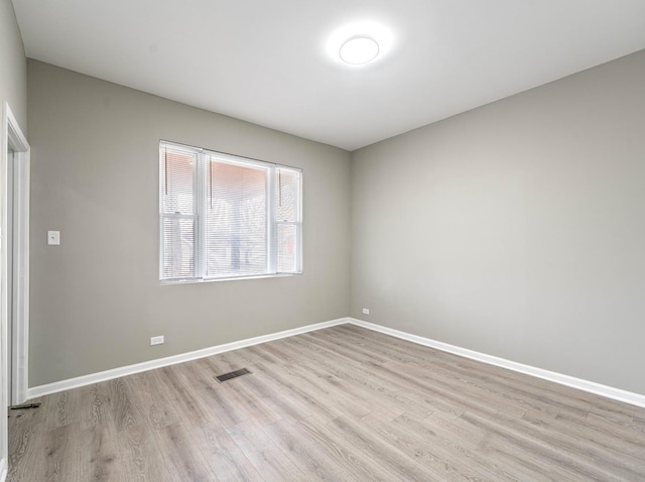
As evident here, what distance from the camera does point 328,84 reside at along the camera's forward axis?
9.90 feet

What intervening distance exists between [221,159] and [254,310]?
201 cm

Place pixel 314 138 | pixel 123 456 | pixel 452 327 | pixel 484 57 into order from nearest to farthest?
pixel 123 456 → pixel 484 57 → pixel 452 327 → pixel 314 138

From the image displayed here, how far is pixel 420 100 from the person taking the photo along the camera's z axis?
332 cm

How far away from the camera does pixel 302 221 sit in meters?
4.52

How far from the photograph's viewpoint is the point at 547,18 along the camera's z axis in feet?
7.01

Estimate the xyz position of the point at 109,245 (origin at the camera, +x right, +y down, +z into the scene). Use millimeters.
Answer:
(-2132, 45, 2959)

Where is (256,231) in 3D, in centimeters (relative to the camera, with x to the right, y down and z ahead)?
(-91, -13, 410)

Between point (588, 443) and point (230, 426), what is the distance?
249 cm

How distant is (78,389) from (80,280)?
99 cm

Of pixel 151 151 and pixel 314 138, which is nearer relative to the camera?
pixel 151 151

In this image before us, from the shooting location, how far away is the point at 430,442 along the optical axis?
201 cm

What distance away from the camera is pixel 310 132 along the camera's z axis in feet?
14.2

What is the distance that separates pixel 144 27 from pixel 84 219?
1786mm

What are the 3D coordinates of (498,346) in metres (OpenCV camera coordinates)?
(1.96, 1.18, 3.30)

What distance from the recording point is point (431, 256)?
397 centimetres

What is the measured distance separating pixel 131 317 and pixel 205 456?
1804mm

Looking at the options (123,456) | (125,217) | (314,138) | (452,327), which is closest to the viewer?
(123,456)

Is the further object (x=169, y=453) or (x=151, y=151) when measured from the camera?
(x=151, y=151)

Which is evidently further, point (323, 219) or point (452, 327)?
point (323, 219)

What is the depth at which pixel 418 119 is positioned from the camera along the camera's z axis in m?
3.84

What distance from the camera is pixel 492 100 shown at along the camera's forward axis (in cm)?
332

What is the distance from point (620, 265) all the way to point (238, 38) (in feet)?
12.3
